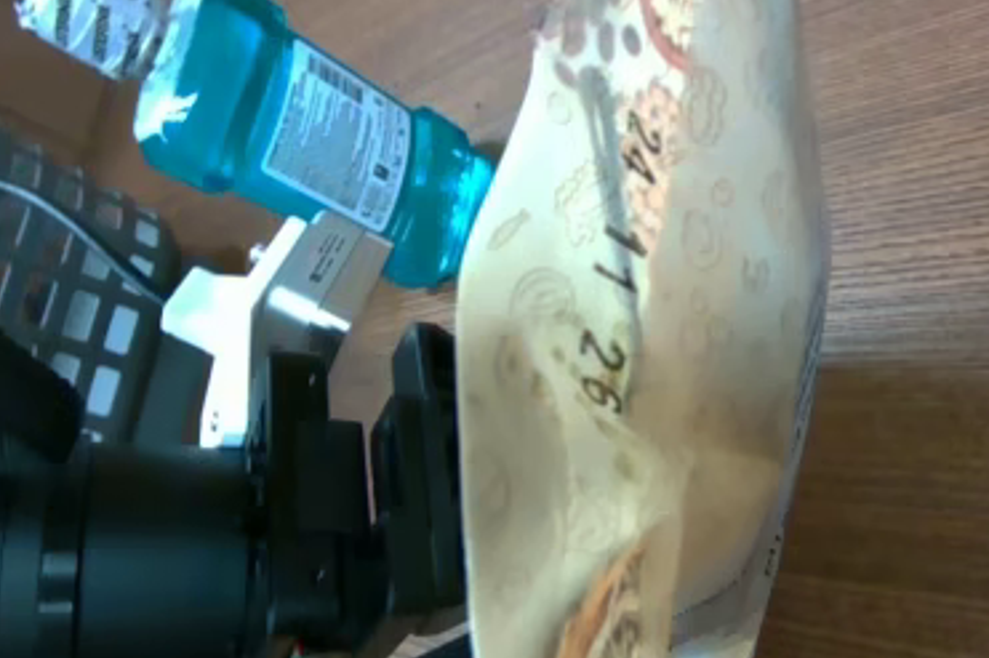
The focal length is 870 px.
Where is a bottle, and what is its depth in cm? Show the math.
Position in the image: (267, 123)
Edges: (201, 188), (302, 37)
Size in the image = √((302 - 201)² + (188 - 37)²) = 182 px
Actual size ≈ 6.9 cm
Depth = focal length · actual size / size in the image = 870 · 6.9 / 182 = 33.0 cm
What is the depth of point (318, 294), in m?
0.23
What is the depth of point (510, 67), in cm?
39.9
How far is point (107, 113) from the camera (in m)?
0.85
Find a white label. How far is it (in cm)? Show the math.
Position in the image: (345, 126)
Edges: (283, 107), (403, 171)
Size in the image = √((403 - 283)² + (171 - 107)²) = 136 px
Actual size ≈ 5.1 cm
Depth = focal length · actual size / size in the image = 870 · 5.1 / 136 = 32.6 cm
